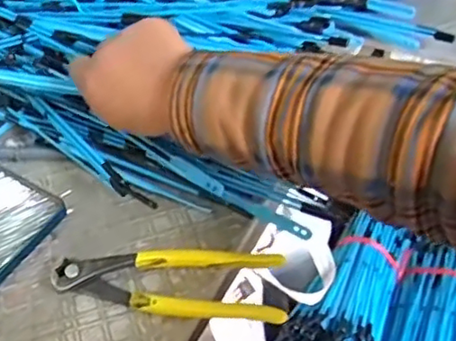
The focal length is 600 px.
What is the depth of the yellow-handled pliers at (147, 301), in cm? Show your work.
Opposite edges: (51, 274), (286, 319)
True size across the line of sight ≈ 17.4 cm
Apparent size = sqrt((286 - 51)^2 + (319 - 274)^2) = 239 px
Depth = focal length * true size / apparent size = 600 * 17.4 / 239 = 43.7 cm
